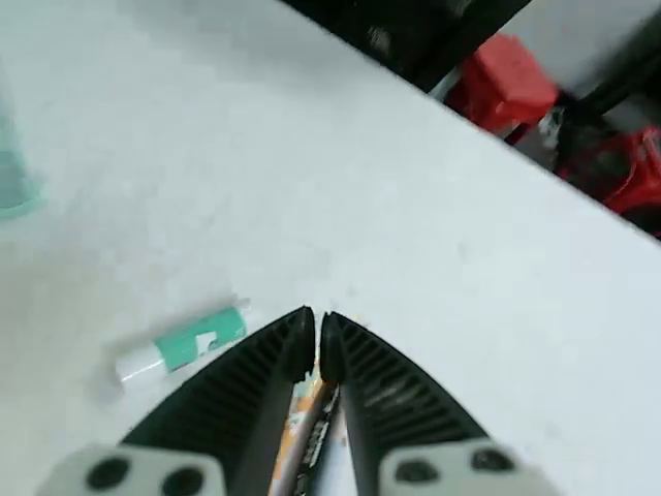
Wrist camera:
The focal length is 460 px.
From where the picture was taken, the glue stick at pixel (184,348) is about 25 centimetres away.
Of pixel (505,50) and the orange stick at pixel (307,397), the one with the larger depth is pixel (505,50).
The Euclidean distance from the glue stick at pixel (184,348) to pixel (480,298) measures 24 centimetres.
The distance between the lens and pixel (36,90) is 29 centimetres.
